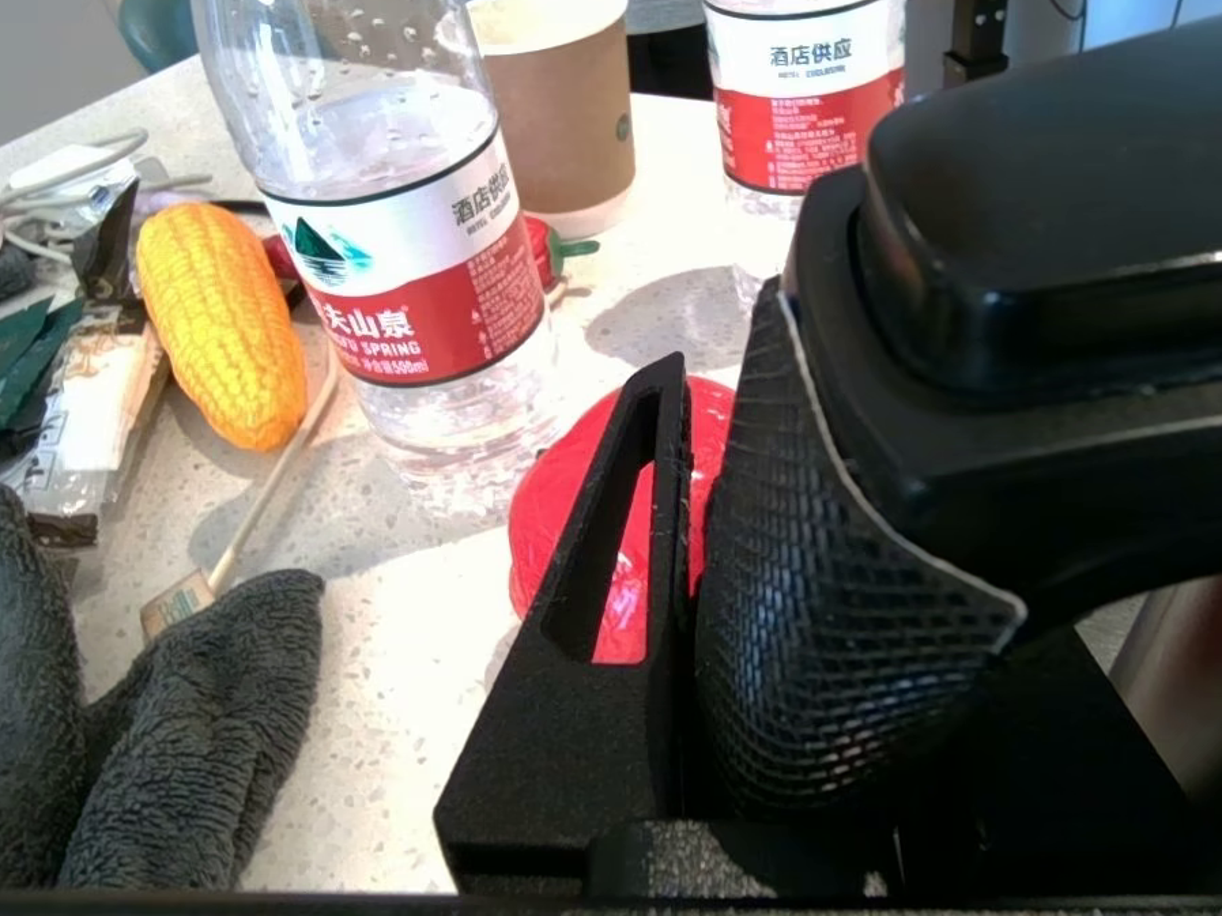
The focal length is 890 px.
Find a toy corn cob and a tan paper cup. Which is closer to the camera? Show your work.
Toy corn cob: at (221, 323), depth ≈ 31.9 cm
Tan paper cup: at (562, 100), depth ≈ 36.5 cm
Compare the depths: 31.9 < 36.5
Closer to the camera: toy corn cob
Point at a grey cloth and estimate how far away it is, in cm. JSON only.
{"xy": [23, 726], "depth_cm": 21.0}
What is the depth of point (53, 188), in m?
0.435
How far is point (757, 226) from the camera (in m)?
0.314
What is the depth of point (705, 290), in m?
0.370
